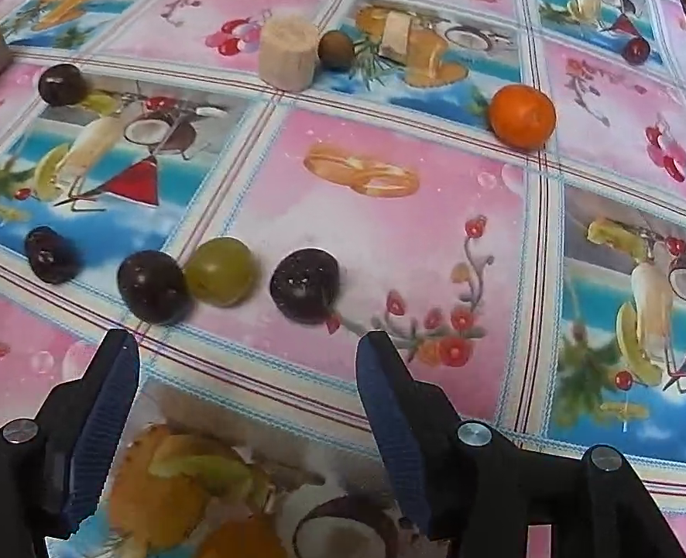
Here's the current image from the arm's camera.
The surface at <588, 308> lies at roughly 18.6 centimetres from the camera.
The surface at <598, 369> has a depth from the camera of 17.2 centimetres.
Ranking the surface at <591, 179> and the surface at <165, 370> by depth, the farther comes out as the surface at <591, 179>.
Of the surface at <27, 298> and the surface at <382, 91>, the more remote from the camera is the surface at <382, 91>.
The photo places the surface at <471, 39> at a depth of 28.4 centimetres.
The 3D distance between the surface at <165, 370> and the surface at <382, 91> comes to 18.0 centimetres.
